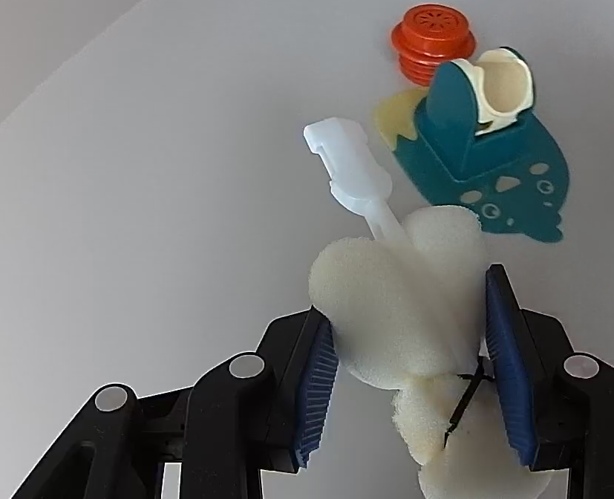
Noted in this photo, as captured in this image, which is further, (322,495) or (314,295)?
(322,495)

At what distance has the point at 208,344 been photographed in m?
0.17

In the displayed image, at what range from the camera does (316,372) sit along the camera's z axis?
9.0cm

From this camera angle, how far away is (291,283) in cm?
18.0

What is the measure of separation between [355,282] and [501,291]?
1.32 inches

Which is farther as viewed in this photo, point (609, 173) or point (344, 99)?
point (344, 99)

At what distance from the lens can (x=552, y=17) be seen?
247mm

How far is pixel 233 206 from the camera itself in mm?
201

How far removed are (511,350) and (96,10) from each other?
13.17 inches

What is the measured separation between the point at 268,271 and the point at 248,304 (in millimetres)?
16

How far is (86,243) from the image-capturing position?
201mm

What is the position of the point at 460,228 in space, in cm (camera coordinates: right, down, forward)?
(3.7, -0.5, 10.7)

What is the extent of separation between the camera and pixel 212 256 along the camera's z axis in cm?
19.0

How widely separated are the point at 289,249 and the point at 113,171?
0.11 metres

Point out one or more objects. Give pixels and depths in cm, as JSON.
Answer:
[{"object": "orange ribbed cap", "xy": [433, 39], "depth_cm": 19.6}, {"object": "white plastic stick", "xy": [348, 168], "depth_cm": 12.1}, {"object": "cream clip", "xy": [503, 109], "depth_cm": 16.2}, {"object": "white table", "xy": [117, 150], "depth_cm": 22.7}]

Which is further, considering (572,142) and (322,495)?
(572,142)

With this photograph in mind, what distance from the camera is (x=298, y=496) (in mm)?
141

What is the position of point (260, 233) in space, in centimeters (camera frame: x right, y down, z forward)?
(-2.0, -0.6, 19.2)
